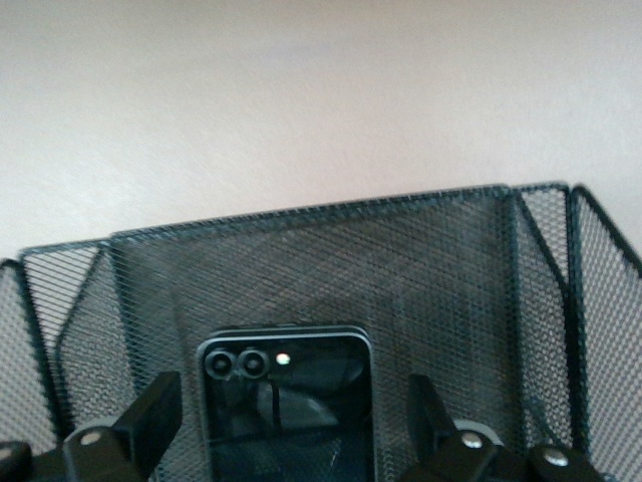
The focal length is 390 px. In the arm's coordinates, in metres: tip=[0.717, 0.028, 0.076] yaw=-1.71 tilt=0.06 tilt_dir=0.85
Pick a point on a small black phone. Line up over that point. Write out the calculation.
Small black phone: pixel (285, 402)
Where the gripper would land: (297, 384)
Offset right in the image: about -0.004 m
Offset up in the image: about -0.003 m
Image right, in the arm's axes = (cos(yaw), sin(yaw)) = (cos(-1.71), sin(-1.71)) = (-0.139, -0.990)
Image up, in the arm's axes = (-sin(yaw), cos(yaw)) = (0.990, -0.139)
Move = offset right * image right + offset up * image up = -0.004 * (-0.139, -0.990) + (-0.003) * (0.990, -0.139) = (-0.002, 0.004) m
Target = tip + move = (0.717, 0.028) + (-0.002, 0.004) = (0.715, 0.032) m
Length of the move = sqrt((-0.002)^2 + 0.004^2) = 0.004 m
Already lined up (within 0.02 m)? 0.004 < 0.02, so yes
